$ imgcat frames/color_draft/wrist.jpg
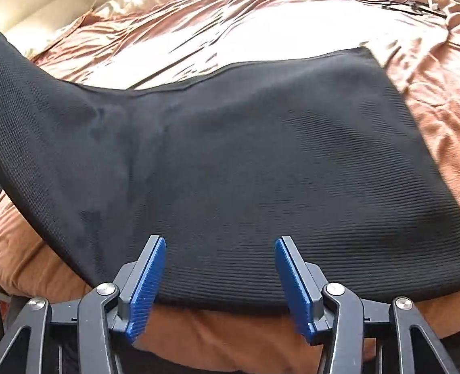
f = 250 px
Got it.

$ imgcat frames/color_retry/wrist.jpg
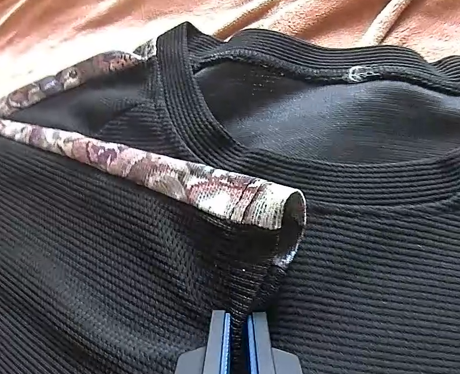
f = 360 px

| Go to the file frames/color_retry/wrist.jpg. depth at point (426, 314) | 11.2 centimetres |
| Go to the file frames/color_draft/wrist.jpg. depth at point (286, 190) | 20.2 centimetres |
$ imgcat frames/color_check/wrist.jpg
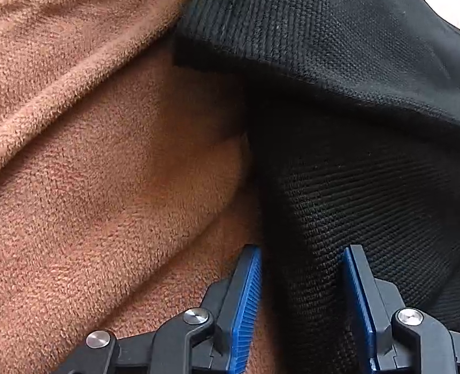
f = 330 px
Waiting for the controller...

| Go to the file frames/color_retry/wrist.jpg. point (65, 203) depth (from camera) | 14.9 centimetres |
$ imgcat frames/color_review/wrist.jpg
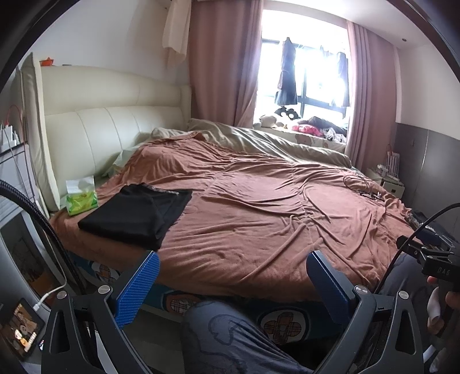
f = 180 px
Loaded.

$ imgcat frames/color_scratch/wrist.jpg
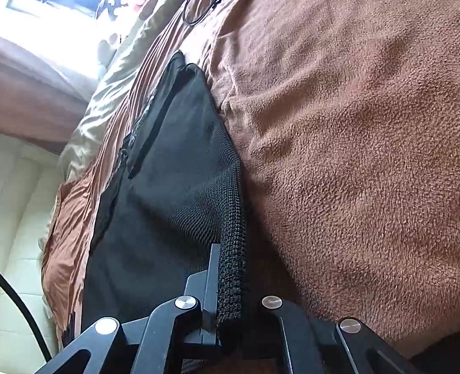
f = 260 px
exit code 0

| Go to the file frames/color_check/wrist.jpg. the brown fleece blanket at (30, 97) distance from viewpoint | 10.3 centimetres |
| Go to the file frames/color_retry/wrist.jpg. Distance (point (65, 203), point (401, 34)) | 21.7 centimetres |
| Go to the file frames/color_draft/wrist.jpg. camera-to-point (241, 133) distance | 25.2 centimetres |
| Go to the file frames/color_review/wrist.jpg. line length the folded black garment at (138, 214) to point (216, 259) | 25.0 centimetres |
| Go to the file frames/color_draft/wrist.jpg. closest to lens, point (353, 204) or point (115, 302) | point (115, 302) |
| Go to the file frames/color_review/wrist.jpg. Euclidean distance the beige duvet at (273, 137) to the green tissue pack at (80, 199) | 137.7 centimetres |
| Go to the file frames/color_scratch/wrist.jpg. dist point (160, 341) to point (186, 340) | 1.2 centimetres |
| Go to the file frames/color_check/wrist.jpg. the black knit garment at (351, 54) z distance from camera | 12.4 centimetres |
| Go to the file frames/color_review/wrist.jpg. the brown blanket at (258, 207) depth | 59.6 centimetres |
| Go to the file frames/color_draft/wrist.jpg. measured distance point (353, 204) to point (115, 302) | 16.6 centimetres |
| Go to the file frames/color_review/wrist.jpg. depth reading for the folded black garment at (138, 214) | 43.6 centimetres |
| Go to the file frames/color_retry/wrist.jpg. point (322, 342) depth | 11.4 centimetres |
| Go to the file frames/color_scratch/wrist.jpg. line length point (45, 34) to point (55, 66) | 49.2 centimetres |
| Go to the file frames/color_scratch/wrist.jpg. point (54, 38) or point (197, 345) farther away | point (54, 38) |
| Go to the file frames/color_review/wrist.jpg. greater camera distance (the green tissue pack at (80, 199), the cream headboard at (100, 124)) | the cream headboard |
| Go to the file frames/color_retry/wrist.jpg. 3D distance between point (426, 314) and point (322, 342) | 4.0 centimetres |
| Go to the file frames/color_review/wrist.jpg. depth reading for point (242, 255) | 37.6 centimetres |
